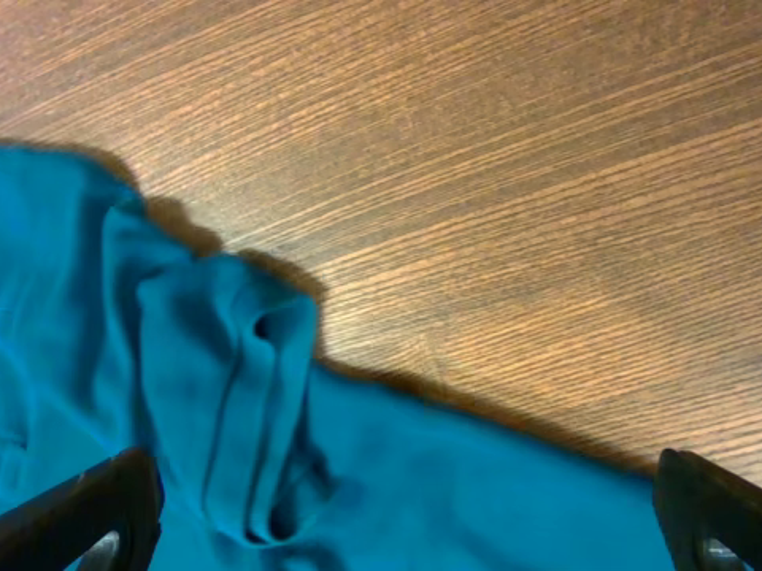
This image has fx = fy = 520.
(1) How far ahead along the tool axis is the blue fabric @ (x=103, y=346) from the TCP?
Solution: about 0.155 meters
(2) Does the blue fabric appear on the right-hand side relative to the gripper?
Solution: no
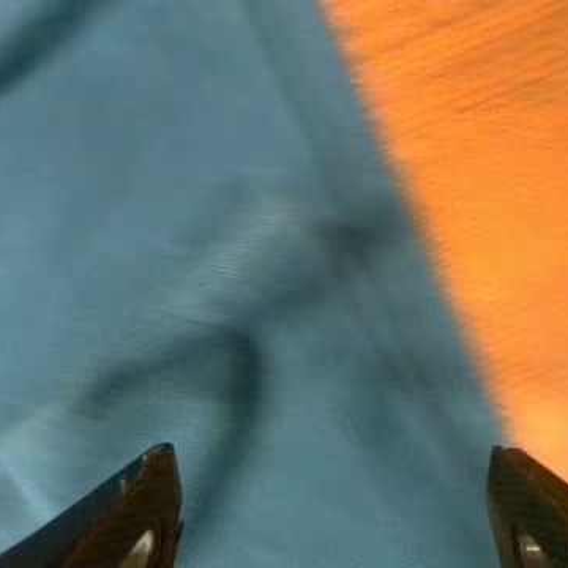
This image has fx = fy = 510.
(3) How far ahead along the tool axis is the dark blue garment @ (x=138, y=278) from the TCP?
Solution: about 0.073 meters
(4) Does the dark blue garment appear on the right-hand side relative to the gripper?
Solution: no
